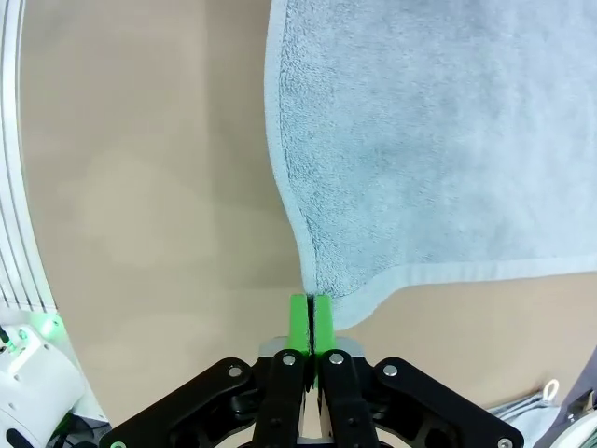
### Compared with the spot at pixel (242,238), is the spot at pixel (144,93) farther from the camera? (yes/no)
no

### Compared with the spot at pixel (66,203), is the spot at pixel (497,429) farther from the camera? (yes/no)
no

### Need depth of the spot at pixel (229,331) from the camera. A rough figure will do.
24 cm

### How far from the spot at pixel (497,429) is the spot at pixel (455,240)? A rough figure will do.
17 cm

